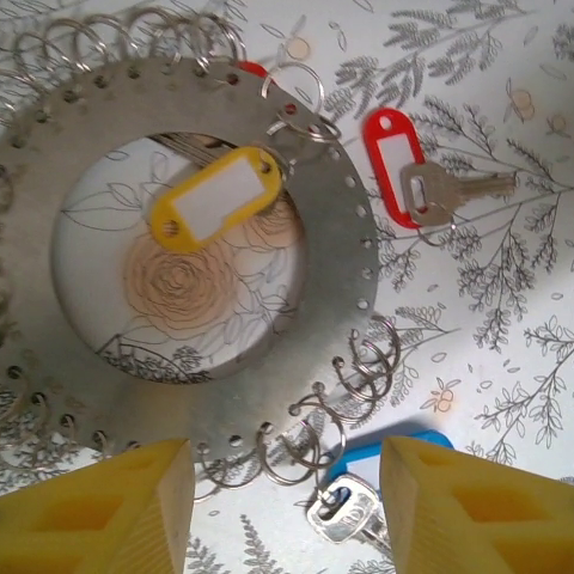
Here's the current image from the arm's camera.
Not the length, the width: how wide is the yellow plastic tag? -> ~0.9 inches
I need the length of the yellow plastic tag. -> ~1.9 inches
distance from camera to the red-headed key @ (391, 142)? -> ~7.2 inches
Between the yellow plastic tag @ (240, 184) and the red-headed key @ (391, 142), how far is it? -> ~2.6 inches
